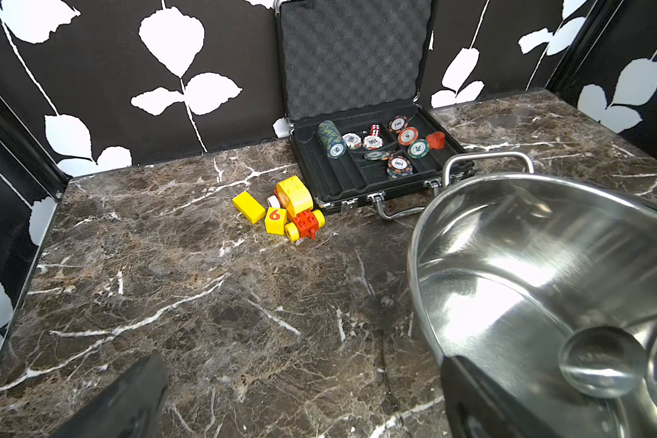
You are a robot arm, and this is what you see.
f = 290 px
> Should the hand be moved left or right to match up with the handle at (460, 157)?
right
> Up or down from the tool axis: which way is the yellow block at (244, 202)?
down
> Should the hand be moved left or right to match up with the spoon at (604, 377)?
right
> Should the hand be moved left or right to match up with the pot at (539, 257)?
right
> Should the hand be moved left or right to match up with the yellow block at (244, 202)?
left
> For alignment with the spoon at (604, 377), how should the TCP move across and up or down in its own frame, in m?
0.296 metres right, 0.178 metres down
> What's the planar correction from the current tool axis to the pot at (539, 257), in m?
0.281 metres right, 0.115 metres down
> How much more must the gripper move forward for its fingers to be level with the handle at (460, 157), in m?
0.233 metres
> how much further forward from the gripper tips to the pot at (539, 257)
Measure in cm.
21.3 centimetres
